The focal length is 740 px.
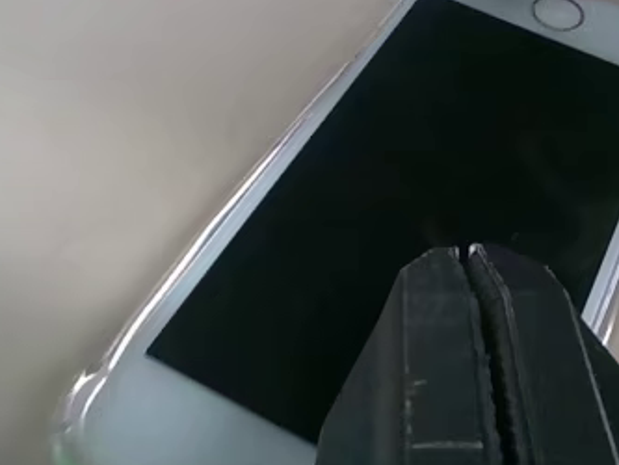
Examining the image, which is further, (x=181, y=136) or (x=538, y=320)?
(x=181, y=136)

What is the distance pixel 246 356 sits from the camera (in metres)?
0.104

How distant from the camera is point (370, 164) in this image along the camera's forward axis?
0.126 meters

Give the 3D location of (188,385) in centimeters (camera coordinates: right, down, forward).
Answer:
(-1.6, 2.1, 10.2)

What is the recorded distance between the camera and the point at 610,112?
134 millimetres

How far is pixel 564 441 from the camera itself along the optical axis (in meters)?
0.058

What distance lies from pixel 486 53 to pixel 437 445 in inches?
4.02

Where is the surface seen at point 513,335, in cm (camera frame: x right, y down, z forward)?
(1.9, 1.0, 6.7)

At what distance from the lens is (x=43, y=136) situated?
5.33 inches

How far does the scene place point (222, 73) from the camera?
14.5 cm

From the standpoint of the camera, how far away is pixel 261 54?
0.147 metres

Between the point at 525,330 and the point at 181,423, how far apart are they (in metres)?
0.051

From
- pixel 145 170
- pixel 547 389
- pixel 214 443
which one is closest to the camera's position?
pixel 547 389

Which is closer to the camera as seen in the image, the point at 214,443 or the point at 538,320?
the point at 538,320

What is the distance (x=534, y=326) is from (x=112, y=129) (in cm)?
9.3

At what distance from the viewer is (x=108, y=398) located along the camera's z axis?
0.101 m
